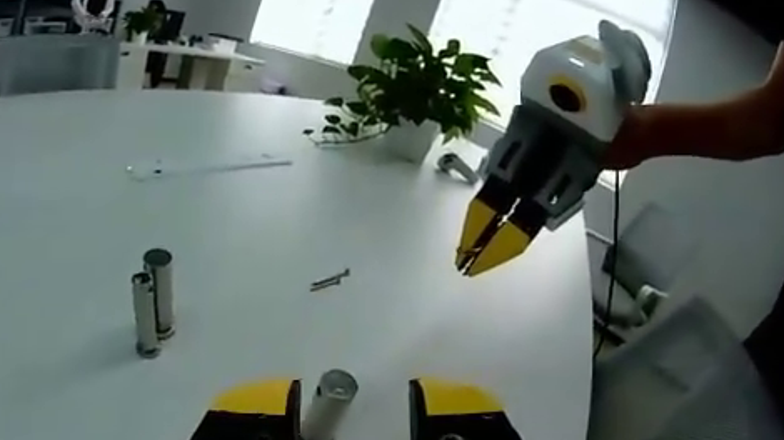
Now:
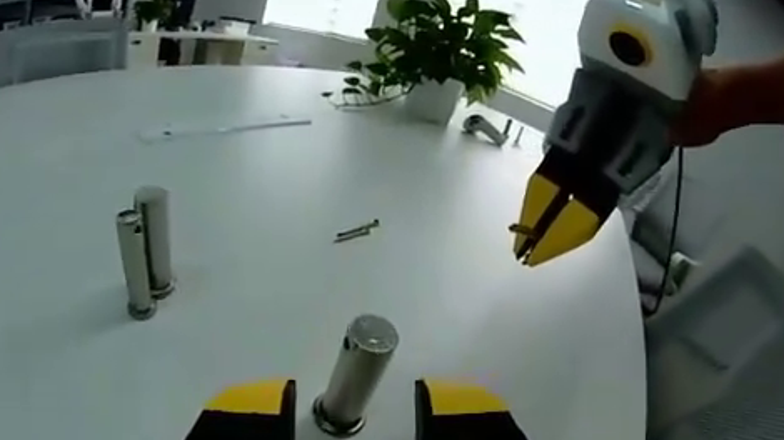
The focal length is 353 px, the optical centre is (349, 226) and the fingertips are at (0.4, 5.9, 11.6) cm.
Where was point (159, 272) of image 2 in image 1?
[163, 319]
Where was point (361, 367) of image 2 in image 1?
[329, 409]
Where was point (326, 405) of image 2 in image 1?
[302, 432]
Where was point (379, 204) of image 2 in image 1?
[354, 248]
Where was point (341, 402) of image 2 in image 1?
[314, 430]
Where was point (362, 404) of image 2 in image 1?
[330, 433]
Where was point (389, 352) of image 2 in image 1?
[350, 398]
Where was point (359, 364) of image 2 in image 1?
[328, 406]
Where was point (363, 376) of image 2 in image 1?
[331, 415]
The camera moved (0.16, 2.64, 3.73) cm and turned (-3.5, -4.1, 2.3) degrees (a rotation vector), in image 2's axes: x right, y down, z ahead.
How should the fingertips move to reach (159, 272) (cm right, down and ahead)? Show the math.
Same point in image 1: (163, 319)
Lens distortion: too large to triangulate
Depth by eye: about 18.3 cm
Right of the camera: about -11.1 cm
Down from the camera: about 2.7 cm
From the fingertips = (right, down, depth) - fingertips = (-11.1, 2.7, 18.3) - (0.4, 5.9, 11.6) = (-11.5, -3.2, 6.7) cm
Would closing now pinch that exact spot? no
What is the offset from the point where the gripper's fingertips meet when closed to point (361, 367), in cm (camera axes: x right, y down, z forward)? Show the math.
Same point in image 1: (329, 409)
Lens distortion: too large to triangulate
Depth by eye: about 12.3 cm
Right of the camera: about 0.4 cm
Down from the camera: about 5.2 cm
From the fingertips = (right, down, depth) - fingertips = (0.4, 5.2, 12.3) - (0.4, 5.9, 11.6) = (0.0, -0.7, 0.7) cm
Would closing now pinch that exact spot? maybe
